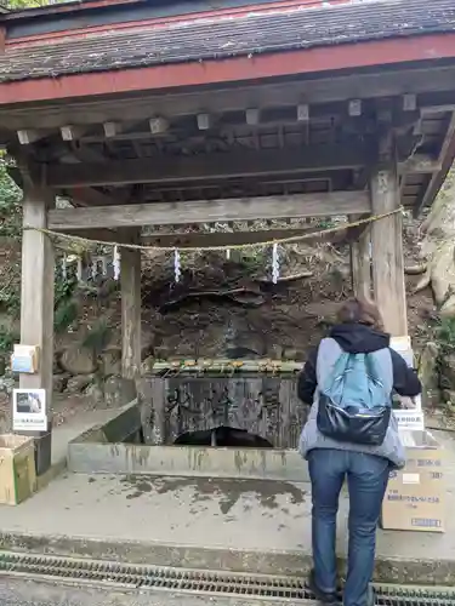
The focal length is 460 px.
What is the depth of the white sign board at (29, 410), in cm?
388.7
